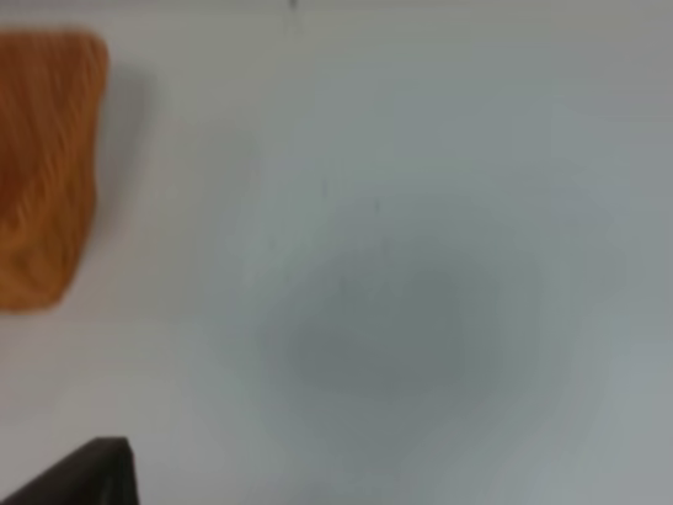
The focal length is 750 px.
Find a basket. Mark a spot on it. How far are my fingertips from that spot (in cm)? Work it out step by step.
Where the fingertips would meet: at (411, 483), depth ≈ 12.0 cm
Basket: at (53, 73), depth ≈ 49.6 cm
Forward = object depth - fingertip depth = 49.6 - 12.0 = 37.6 cm
Right of the fingertips ≈ -22.7 cm
Down from the fingertips ≈ -17.6 cm
Distance = √(forward² + right² + down²) = √(37.6² + (-22.7)² + (-17.6)²) = 47.3 cm
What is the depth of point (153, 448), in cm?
40.3
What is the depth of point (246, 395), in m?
0.42
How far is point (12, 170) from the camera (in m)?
0.52
